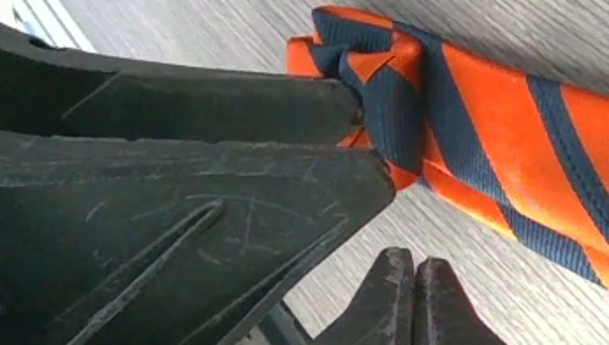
is the surface at (539, 171) behind the surface at (388, 129) depth-wise
Reply YES or NO. NO
Report the depth value at the surface at (590, 118). [mm] 144 mm
If I'm looking through this camera, how far away is the surface at (46, 227) (mm)? 154 mm
Depth estimate for the surface at (291, 342), please. [mm] 354 mm
please estimate depth for the surface at (454, 120)
[mm] 182 mm
Along the viewing direction, how far away is the surface at (520, 234) (mm)? 179 mm
distance from the surface at (46, 227) to the surface at (539, 171) (mm)? 99 mm
Distance, the surface at (291, 342) to the surface at (590, 118) (mm)? 236 mm
